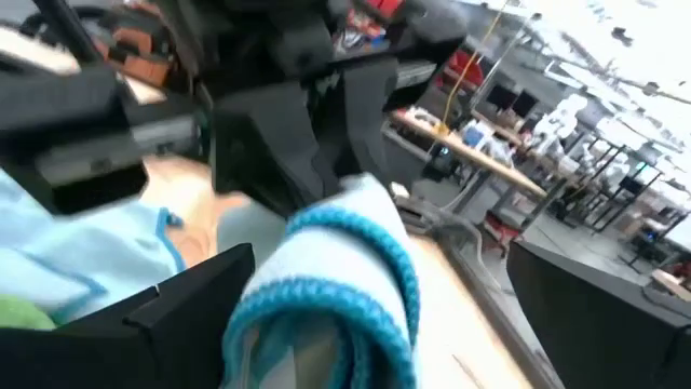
**Question:** Distance of the surface at (403,192) from the lens? Report lengths in metres. Just the number.
**Answer:** 0.758

**Question:** Compute the depth of the surface at (446,353) in camera coordinates. Report lengths in metres. Just the number.
**Answer:** 0.387

**Question:** Depth reading at the surface at (417,247)? Report lengths in metres. Just the number.
**Answer:** 0.573

**Question:** how far the surface at (2,241) from the surface at (403,192)
Report lengths in metres. Just the number.
**Answer:** 0.635

**Question:** How far from the camera would you say the surface at (369,55) is? Report lengths in metres. Just the number.
**Answer:** 0.136

**Question:** The surface at (369,55) is how far from the surface at (604,247)? Report lengths in metres. Just the number.
**Answer:** 5.776

**Question:** What's the range from the camera to the surface at (61,273)? Report lengths in metres. Just the number.
**Answer:** 0.212

**Question:** I'm wondering how far the surface at (417,247) is from the surface at (446,353). Report lengths in metres. Just the number.
**Answer:** 0.207

